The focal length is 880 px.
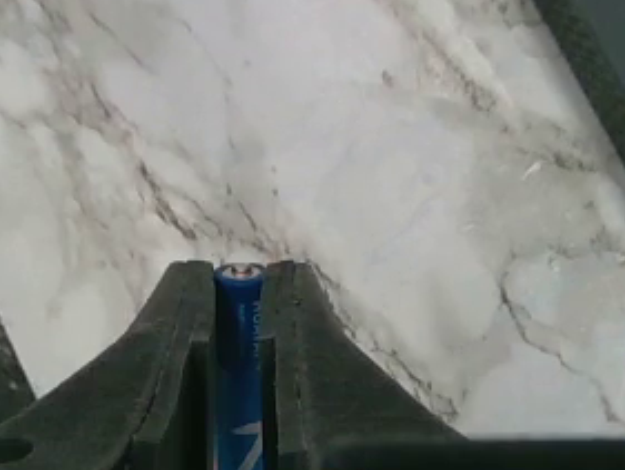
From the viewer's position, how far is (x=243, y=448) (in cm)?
13.9

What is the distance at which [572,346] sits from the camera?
0.261 meters

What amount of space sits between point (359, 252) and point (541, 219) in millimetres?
55

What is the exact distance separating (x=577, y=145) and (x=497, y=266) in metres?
0.043

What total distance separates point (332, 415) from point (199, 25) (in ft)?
0.722

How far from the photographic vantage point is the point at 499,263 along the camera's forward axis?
0.869ft

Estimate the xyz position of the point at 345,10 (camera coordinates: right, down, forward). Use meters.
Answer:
(0.011, -0.072, 0.276)

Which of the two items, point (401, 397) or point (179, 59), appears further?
point (179, 59)

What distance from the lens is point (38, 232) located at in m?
0.288

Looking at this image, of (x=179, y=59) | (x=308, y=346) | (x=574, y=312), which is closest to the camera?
(x=308, y=346)

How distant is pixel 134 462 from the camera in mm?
72

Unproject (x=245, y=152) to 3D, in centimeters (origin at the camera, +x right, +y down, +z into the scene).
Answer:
(-2.1, -2.7, 27.8)

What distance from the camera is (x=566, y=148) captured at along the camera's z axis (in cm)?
26.3

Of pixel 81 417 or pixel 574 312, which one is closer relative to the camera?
pixel 81 417

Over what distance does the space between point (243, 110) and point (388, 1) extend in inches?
2.27

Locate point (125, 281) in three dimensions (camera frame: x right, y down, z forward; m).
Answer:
(-0.060, 0.015, 0.282)

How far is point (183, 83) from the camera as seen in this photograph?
0.283 m

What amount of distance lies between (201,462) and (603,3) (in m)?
0.164

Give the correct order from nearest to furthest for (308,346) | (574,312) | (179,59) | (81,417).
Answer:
(81,417) → (308,346) → (574,312) → (179,59)

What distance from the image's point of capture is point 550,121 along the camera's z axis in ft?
0.867

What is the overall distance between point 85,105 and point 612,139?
0.549ft

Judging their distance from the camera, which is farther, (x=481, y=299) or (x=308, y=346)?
(x=481, y=299)

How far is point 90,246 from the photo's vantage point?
28.5 centimetres
